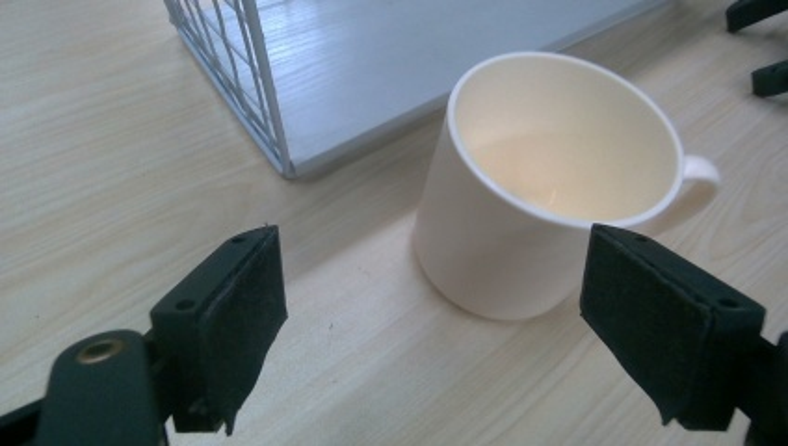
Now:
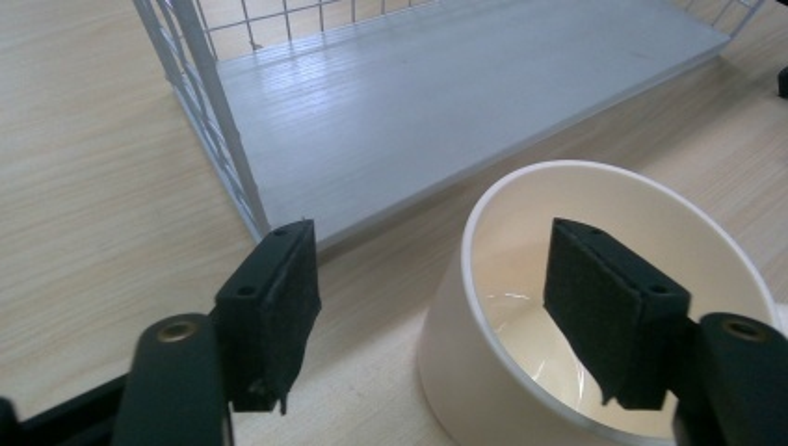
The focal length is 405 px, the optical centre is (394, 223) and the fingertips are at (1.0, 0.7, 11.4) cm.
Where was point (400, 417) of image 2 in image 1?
[401, 287]
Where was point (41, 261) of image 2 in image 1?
[79, 178]
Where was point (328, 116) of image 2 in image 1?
[324, 50]
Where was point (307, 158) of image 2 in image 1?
[307, 86]
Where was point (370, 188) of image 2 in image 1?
[365, 109]
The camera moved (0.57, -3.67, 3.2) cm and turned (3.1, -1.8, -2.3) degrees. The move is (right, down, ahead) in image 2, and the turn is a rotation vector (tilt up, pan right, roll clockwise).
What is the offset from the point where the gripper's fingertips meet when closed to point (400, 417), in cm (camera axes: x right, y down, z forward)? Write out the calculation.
Same point in image 1: (401, 287)
Lens distortion: small
Without the rotation = (401, 287) rotated by (-3.1, 1.8, 2.3) degrees = (411, 310)
Disparity in y = 310 - 417 = -107 px
Pixels from centre = 310 - 223 = 87 px
Depth = (focal length * move down - pixels from centre * move ahead) / disparity = (405 * (-3.67) - 87 * 3.2) / (-107) = (-1486.35 - 278.4) / (-107) = -1764.75 / (-107) = 16.5 cm
Right of the camera = (x - centre x) * depth / focal length = (400 - 394) * 16.5 / 405 = 0.2 cm
Down from the camera = (y - centre y) * depth / focal length = (417 - 223) * 16.5 / 405 = 7.9 cm
From the fingertips = (right, down, depth) - fingertips = (0.2, 7.9, 16.5) - (1.0, 0.7, 11.4) = (-0.8, 7.2, 5.1) cm
Would the fingertips close on that exact spot? no
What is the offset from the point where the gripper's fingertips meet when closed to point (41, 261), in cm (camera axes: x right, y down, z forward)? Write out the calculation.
Same point in image 1: (79, 178)
Lens distortion: small
Without the rotation = (79, 178) rotated by (-3.1, 1.8, 2.3) degrees = (102, 189)
Disparity in y = 189 - 261 = -72 px
Pixels from centre = 189 - 223 = -34 px
Depth = (focal length * move down - pixels from centre * move ahead) / disparity = (405 * (-3.67) - (-34) * 3.2) / (-72) = (-1486.35 - (-108.8)) / (-72) = -1377.55 / (-72) = 19.1 cm
Right of the camera ≈ -16.8 cm
Down from the camera ≈ 1.8 cm
From the fingertips = (right, down, depth) - fingertips = (-16.8, 1.8, 19.1) - (1.0, 0.7, 11.4) = (-17.8, 1.1, 7.7) cm
Would the fingertips close on that exact spot? no
